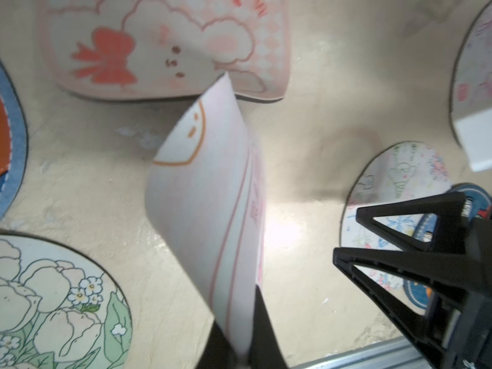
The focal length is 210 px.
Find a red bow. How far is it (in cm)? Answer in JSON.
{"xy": [113, 42], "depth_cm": 14.3}
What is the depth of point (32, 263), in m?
0.16
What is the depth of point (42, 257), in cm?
15.8
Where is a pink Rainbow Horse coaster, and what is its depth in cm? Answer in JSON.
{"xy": [138, 49], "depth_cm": 14.8}
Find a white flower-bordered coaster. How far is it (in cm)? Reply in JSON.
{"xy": [47, 315], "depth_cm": 16.7}
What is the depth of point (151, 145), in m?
0.16
